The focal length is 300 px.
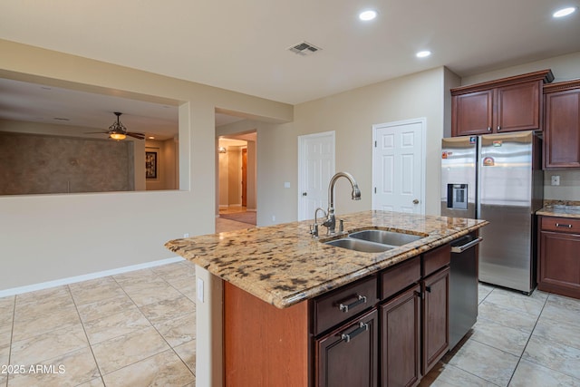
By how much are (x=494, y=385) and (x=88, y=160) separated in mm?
9620

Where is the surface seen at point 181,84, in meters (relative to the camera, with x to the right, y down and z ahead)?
(-1.54, -1.55, 4.23)

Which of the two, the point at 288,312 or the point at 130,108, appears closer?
the point at 288,312

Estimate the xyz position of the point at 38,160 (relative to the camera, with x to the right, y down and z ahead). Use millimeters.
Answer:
(-6319, -820, 7445)

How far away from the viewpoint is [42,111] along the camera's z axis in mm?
6027

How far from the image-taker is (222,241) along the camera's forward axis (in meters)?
1.66

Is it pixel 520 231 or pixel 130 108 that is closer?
pixel 520 231

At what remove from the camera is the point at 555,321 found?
8.64 ft

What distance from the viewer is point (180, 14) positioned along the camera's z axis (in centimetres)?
259

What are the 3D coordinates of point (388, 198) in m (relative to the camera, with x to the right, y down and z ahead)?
(1.46, 0.07, 4.39)

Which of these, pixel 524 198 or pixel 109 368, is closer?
pixel 109 368

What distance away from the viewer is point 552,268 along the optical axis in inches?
124

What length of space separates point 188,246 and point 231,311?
0.40m

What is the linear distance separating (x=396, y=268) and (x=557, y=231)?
9.10 feet

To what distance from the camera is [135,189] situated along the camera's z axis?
8.94 m

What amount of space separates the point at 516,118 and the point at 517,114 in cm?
4

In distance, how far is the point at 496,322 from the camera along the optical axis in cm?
263

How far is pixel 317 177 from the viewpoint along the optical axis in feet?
18.1

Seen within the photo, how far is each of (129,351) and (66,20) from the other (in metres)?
2.90

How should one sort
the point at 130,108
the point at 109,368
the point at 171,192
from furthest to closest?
the point at 130,108 → the point at 171,192 → the point at 109,368

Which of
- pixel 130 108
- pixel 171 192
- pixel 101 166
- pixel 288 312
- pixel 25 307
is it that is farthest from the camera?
pixel 101 166

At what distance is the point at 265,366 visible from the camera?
1236 millimetres

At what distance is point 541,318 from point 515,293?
0.62 metres
